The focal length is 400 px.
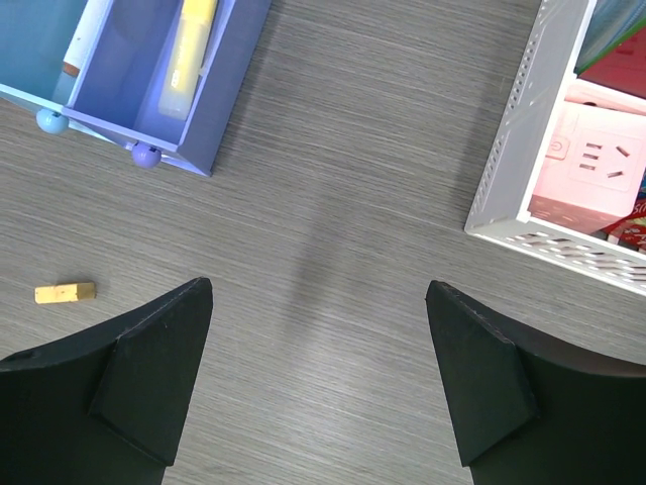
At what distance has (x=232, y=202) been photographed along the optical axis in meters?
0.31

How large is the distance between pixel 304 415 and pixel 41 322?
0.718 ft

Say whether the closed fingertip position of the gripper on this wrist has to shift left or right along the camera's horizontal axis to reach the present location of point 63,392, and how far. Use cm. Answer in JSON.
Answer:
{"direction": "left", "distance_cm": 4.2}

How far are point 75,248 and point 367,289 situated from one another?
0.23 metres

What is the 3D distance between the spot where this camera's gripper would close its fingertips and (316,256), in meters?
0.15

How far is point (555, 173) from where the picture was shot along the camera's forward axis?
0.22 metres

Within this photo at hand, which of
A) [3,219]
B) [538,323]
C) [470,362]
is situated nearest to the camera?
[470,362]

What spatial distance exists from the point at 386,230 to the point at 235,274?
12.0 cm

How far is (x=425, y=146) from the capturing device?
0.999 feet

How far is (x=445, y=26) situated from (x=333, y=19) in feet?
0.29

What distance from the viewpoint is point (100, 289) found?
12.14 inches

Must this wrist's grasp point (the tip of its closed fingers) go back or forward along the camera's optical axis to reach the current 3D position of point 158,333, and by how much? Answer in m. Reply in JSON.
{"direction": "back", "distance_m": 0.046}

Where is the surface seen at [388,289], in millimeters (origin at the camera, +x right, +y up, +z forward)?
(48, -36, 299)

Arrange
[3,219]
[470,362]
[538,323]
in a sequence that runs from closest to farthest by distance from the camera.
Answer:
[470,362]
[538,323]
[3,219]

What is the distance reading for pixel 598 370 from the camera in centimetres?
6.5

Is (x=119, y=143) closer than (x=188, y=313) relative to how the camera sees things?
No

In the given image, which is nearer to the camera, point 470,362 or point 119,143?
point 470,362

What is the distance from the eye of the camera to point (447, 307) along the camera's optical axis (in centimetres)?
12.6

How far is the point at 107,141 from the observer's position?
315mm

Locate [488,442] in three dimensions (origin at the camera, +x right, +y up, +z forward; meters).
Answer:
(0.039, -0.048, 0.094)

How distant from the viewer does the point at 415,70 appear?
12.15 inches

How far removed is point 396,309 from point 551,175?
0.14m

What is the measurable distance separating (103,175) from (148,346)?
266 mm

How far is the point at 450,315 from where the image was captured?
0.400ft

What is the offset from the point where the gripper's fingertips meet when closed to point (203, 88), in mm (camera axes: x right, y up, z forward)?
(-72, 113, 93)

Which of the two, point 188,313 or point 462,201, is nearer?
point 188,313

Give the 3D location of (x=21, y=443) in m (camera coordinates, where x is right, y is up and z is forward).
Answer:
(-0.047, -0.031, 0.060)
